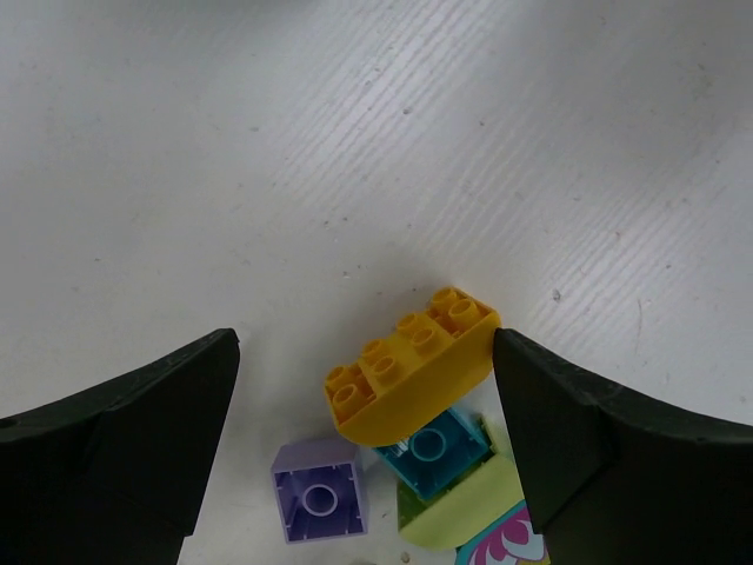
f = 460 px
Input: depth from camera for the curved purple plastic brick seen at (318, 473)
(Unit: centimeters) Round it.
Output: ~17 cm.
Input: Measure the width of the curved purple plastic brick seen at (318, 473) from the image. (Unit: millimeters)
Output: ~33 mm.
